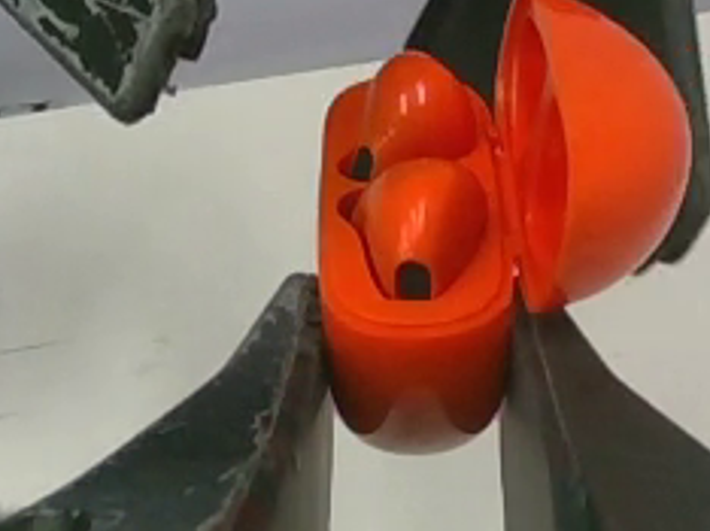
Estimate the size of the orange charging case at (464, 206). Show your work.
Actual size ≈ 4.6 cm
Endpoints: (329, 347), (630, 34)
Apparent size = sqrt((630 - 329)^2 + (347 - 34)^2) = 434 px
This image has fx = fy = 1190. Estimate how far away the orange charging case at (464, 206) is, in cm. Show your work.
Depth = focal length * actual size / apparent size = 1190 * 4.6 / 434 = 12.6 cm
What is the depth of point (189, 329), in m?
0.552
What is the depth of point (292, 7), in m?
0.816
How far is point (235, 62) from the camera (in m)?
0.824
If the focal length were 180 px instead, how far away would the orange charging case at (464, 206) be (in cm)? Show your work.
Depth = focal length * actual size / apparent size = 180 * 4.6 / 434 = 1.9 cm
